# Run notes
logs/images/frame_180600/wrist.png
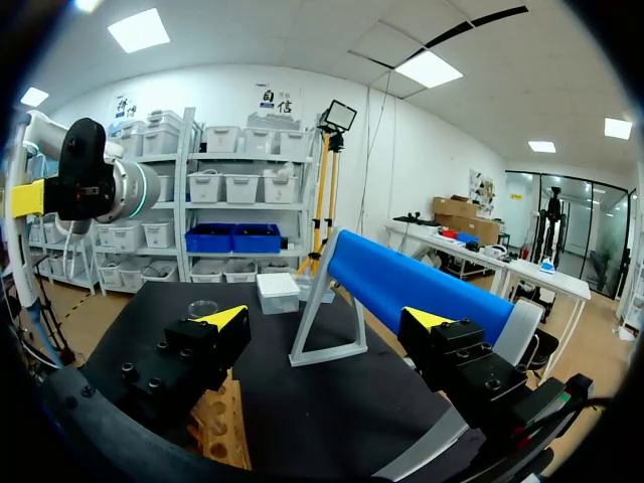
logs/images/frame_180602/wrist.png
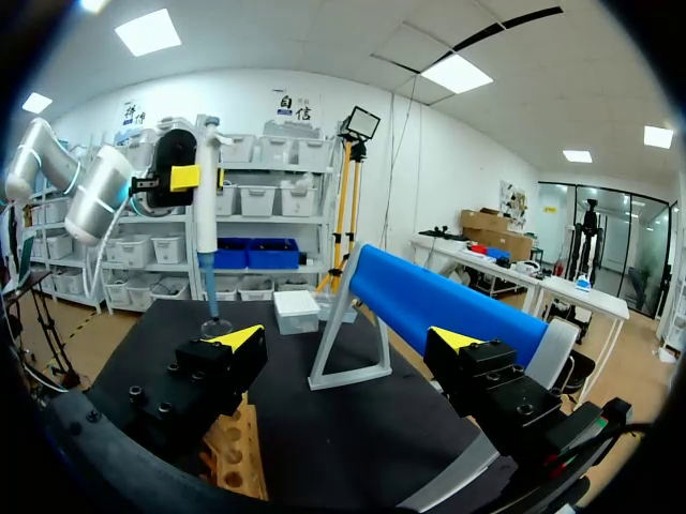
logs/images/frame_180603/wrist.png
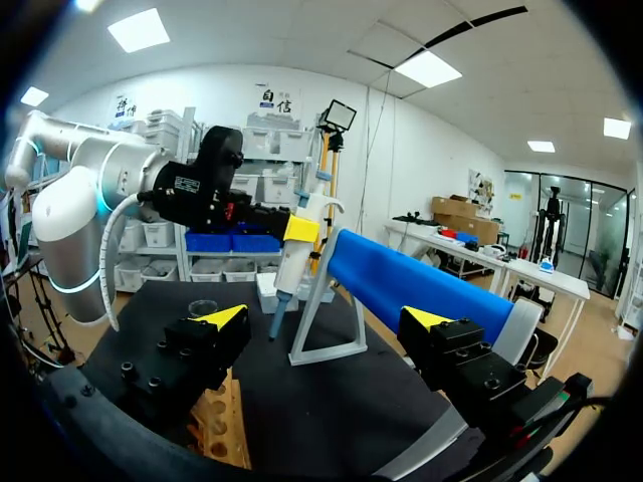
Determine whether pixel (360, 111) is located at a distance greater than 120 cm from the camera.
yes
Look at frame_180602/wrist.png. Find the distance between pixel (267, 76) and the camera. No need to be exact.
182 cm
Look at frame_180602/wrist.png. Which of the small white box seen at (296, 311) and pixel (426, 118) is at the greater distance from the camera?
pixel (426, 118)
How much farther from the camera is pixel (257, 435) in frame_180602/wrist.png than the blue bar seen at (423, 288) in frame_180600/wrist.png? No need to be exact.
7 cm
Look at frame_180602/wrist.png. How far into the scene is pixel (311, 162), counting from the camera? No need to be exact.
173 cm
